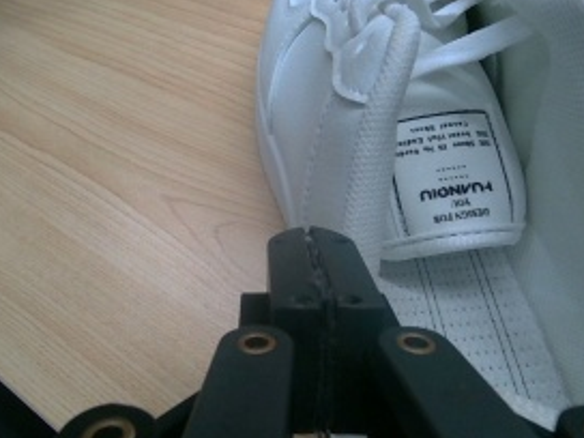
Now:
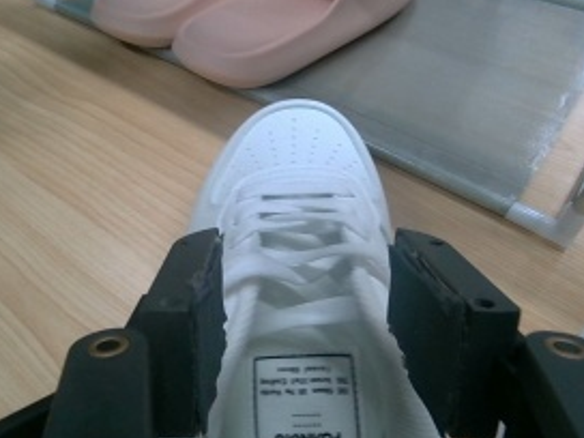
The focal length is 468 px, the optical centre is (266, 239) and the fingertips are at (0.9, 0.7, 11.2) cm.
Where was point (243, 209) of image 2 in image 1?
out of view
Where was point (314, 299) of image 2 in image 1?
[454, 38]
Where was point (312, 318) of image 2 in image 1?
[453, 59]
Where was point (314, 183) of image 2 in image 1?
out of view
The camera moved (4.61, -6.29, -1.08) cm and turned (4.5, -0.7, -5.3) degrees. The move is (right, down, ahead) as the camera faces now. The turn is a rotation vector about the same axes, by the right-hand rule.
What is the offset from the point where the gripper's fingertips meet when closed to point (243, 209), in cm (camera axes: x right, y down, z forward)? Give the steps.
In image 1: out of view, so can't triangulate
Estimated depth ≈ 18.6 cm
Right of the camera = (x - centre x) × depth / focal length = (243 - 266) × 18.6 / 468 = -0.9 cm
Down from the camera = (y - centre y) × depth / focal length = (209 - 239) × 18.6 / 468 = -1.2 cm
From the fingertips = (right, down, depth) - fingertips = (-0.9, -1.2, 18.6) - (0.9, 0.7, 11.2) = (-1.8, -1.9, 7.4) cm
Between the fingers? no
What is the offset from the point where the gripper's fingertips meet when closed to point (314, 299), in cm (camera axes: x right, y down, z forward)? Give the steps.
In image 1: (454, 38)
Lens distortion: small
With the camera's turn undone = (454, 38) rotated by (-4.5, 0.7, 5.3) degrees = (471, 97)
Parallax in y = 97 - 299 = -202 px
Pixels from centre = 97 - 239 = -142 px
Depth = (focal length × move down - pixels from centre × move ahead) / parallax = (468 × (-6.29) - (-142) × (-1.08)) / (-202) = (-2943.72 - 153.36) / (-202) = -3097.08 / (-202) = 15.3 cm
Right of the camera = (x - centre x) × depth / focal length = (314 - 266) × 15.3 / 468 = 1.6 cm
Down from the camera = (y - centre y) × depth / focal length = (299 - 239) × 15.3 / 468 = 2.0 cm
From the fingertips = (right, down, depth) - fingertips = (1.6, 2.0, 15.3) - (0.9, 0.7, 11.2) = (0.7, 1.3, 4.1) cm
Between the fingers? no
